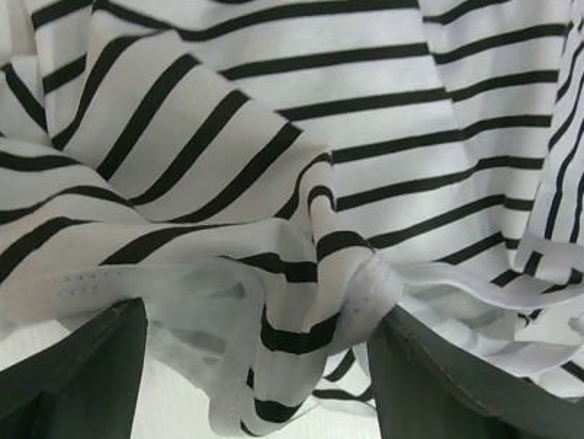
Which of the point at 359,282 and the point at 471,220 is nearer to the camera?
the point at 359,282

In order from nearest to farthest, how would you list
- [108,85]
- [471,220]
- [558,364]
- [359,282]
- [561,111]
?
[359,282], [108,85], [558,364], [471,220], [561,111]

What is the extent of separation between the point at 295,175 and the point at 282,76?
0.052 meters

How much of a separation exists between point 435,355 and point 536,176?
19.7cm

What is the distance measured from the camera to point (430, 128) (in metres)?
0.247

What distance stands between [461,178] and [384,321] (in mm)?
146

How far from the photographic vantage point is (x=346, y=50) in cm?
22.1

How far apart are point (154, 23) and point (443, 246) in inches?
6.01

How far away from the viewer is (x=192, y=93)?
0.182 meters

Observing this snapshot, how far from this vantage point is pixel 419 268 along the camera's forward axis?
0.788 ft

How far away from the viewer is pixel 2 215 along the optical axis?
0.155 metres

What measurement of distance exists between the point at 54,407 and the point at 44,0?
0.148 m

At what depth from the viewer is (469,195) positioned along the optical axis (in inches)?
10.45

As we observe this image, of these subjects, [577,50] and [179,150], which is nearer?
[179,150]

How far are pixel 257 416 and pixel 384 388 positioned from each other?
4.3 cm

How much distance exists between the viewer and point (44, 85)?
177 mm

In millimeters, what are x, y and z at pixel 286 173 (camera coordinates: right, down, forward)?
(-2, -14, 178)

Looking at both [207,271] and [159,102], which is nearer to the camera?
[207,271]

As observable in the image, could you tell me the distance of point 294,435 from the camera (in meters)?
0.279

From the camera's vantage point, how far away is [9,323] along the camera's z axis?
7.52 inches

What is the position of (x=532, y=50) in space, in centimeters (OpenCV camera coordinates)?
(10.6, -7.5, 26.1)

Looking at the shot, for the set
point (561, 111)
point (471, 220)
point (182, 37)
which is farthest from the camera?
point (561, 111)

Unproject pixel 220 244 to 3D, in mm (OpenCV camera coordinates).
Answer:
(-18, 6, 142)
